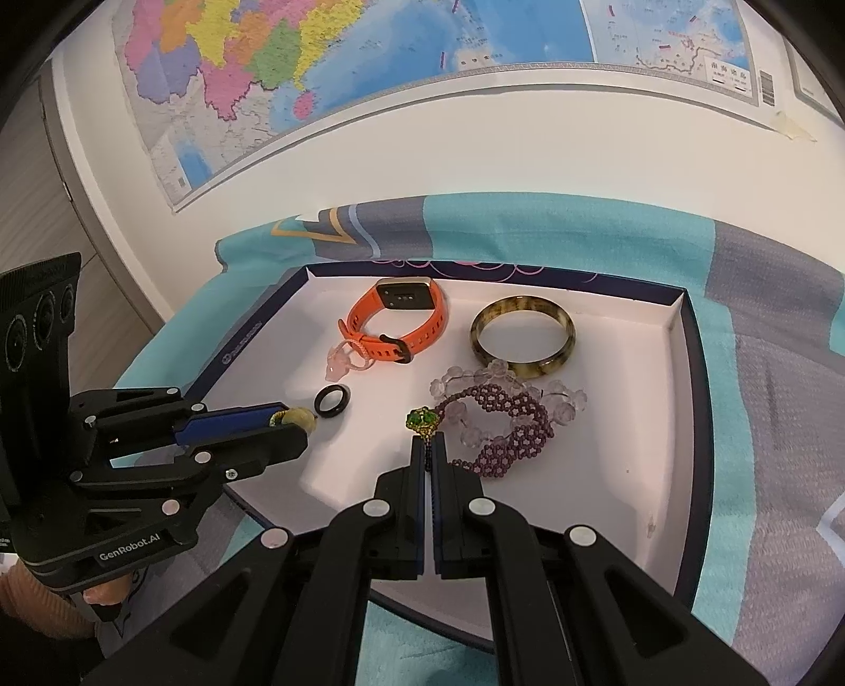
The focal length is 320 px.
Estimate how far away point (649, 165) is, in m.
0.165
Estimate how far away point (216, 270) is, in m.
0.597
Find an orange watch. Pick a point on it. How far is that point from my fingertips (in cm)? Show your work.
Where the fingertips would meet: at (427, 454), depth ≈ 12.9 cm
Orange watch: at (412, 291), depth ≈ 21.5 cm
Forward = object depth − fingertip depth = 21.5 − 12.9 = 8.6 cm
Right of the fingertips ≈ -0.9 cm
Down from the fingertips ≈ -8.6 cm
Straight-line distance = √(forward² + right² + down²) = √(8.6² + (-0.9)² + (-8.6)²) = 12.2 cm
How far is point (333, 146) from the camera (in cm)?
27.5
